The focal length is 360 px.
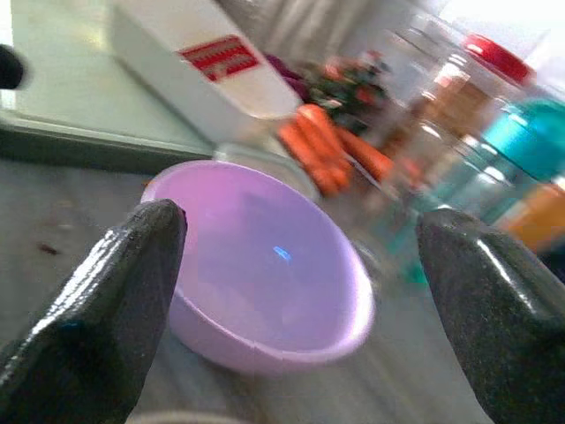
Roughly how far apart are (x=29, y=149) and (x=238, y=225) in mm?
142

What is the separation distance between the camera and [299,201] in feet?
0.832

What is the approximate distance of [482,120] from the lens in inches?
20.29

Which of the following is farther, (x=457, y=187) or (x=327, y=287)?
(x=457, y=187)

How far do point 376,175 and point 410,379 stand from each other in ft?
1.075

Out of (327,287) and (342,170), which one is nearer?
(327,287)

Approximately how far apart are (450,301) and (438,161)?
21.8 cm

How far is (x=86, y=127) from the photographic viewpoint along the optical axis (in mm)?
256

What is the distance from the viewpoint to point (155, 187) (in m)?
0.187

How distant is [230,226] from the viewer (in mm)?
248

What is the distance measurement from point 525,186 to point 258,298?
0.793 ft

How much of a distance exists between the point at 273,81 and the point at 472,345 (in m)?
0.330

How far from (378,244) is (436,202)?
0.194ft

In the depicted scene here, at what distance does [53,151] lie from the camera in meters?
0.236

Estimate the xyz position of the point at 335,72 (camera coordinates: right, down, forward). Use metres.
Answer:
(0.088, -0.216, 0.571)

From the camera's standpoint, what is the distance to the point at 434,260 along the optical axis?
0.293 feet

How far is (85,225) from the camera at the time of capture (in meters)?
0.217

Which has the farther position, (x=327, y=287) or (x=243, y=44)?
(x=243, y=44)

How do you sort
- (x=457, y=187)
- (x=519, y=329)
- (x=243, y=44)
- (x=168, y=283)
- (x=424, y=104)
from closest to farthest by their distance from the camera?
(x=519, y=329)
(x=168, y=283)
(x=457, y=187)
(x=243, y=44)
(x=424, y=104)

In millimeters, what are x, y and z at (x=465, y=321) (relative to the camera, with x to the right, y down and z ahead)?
(39, 24, 75)

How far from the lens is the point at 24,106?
23.8 cm

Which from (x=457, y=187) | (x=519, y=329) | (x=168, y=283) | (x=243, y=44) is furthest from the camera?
(x=243, y=44)

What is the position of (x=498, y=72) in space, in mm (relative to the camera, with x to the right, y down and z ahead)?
(305, -188, 495)
